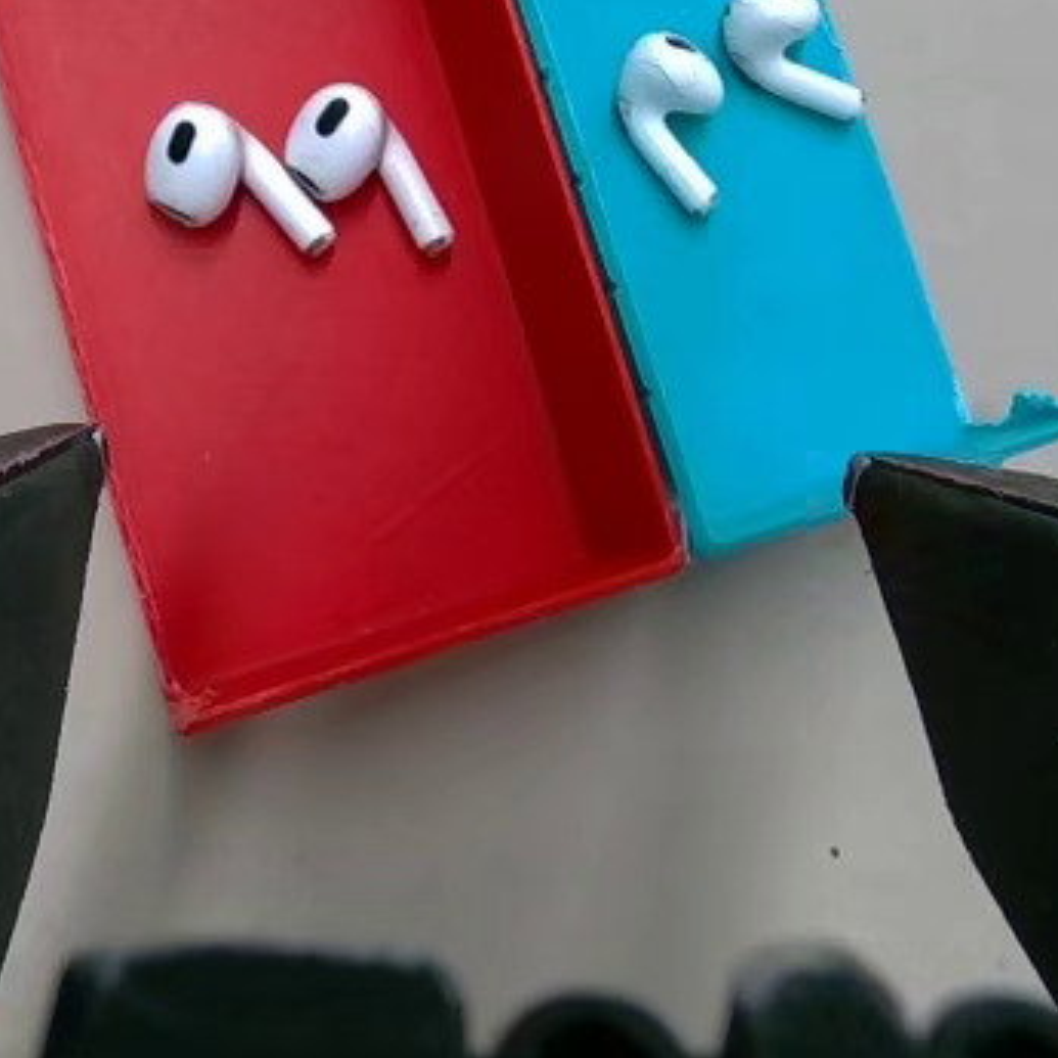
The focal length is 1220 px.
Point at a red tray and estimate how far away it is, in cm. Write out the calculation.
Position in the image: (384, 461)
Edges: (39, 210), (535, 72)
Apparent size = √((535 - 39)² + (210 - 72)²) = 515 px
Physical size ≈ 7.7 cm
Depth = focal length · physical size / apparent size = 1220 · 7.7 / 515 = 18.2 cm
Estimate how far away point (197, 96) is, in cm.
19.2
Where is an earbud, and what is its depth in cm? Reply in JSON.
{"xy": [771, 10], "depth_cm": 20.5}
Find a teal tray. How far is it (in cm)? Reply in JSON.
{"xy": [786, 341], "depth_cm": 20.5}
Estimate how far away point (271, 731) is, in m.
0.177
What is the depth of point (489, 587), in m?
0.185
